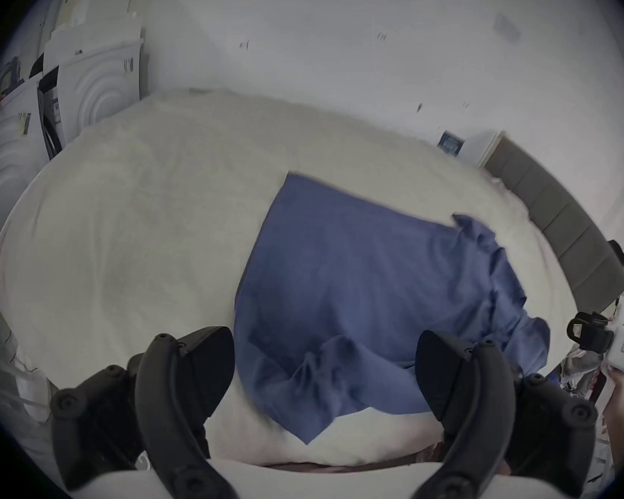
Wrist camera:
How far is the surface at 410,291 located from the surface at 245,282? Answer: 230 mm
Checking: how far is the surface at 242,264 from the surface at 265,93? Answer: 1015 mm
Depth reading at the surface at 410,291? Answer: 286 mm
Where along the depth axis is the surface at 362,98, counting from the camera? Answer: 868 mm
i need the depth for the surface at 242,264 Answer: 259 mm
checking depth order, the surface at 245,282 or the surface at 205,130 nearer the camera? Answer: the surface at 245,282
